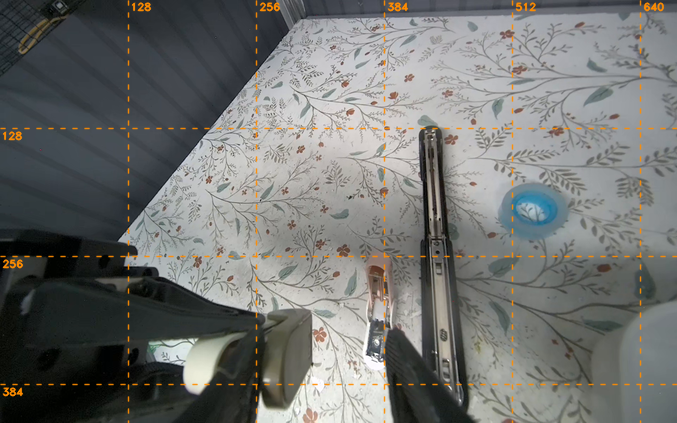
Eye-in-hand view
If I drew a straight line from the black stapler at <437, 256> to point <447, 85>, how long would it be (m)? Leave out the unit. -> 0.261
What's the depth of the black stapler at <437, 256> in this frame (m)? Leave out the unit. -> 0.240
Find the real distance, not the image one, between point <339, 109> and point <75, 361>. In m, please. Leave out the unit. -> 0.418
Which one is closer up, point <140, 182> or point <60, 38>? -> point <60, 38>
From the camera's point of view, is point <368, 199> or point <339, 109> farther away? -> point <339, 109>
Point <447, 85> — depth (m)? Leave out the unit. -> 0.361
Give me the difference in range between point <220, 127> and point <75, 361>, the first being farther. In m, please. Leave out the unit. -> 0.453
